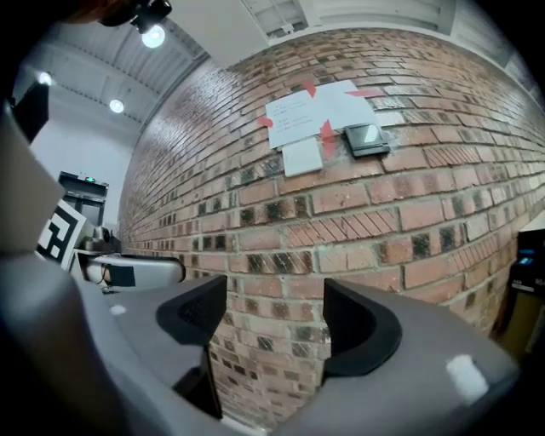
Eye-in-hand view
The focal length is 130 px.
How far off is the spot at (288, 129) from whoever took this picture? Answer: approx. 31.8 centimeters
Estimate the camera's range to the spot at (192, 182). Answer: approx. 47.6 centimeters
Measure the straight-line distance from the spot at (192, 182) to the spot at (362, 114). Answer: approx. 62.3 centimeters
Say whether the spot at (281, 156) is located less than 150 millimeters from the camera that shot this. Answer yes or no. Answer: no
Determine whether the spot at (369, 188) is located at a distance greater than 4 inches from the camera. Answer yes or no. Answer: yes
